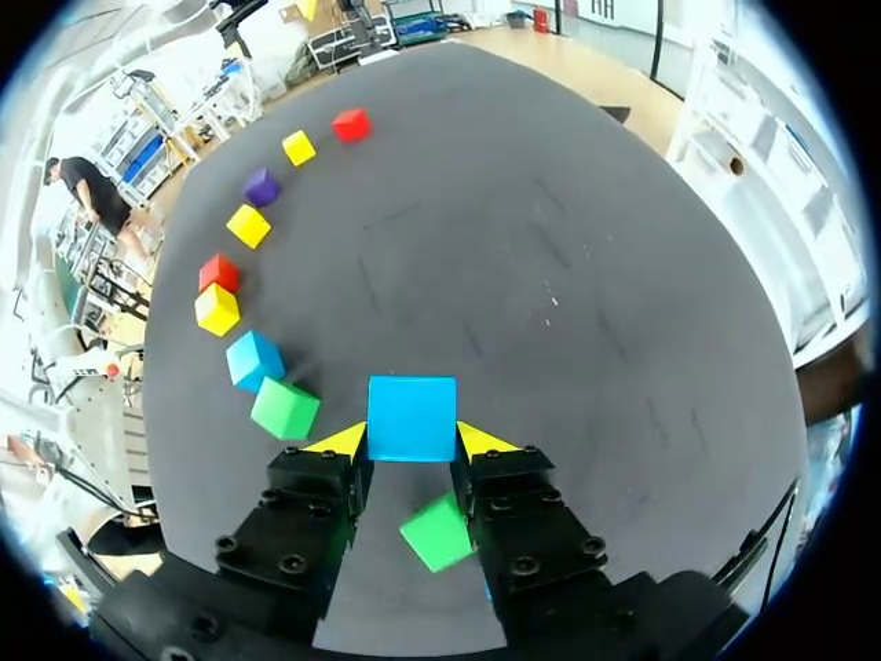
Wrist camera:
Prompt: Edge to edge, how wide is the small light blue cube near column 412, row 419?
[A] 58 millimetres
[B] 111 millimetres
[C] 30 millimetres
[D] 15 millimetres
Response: C

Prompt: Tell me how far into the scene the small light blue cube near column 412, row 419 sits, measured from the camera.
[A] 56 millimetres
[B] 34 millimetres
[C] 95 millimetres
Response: C

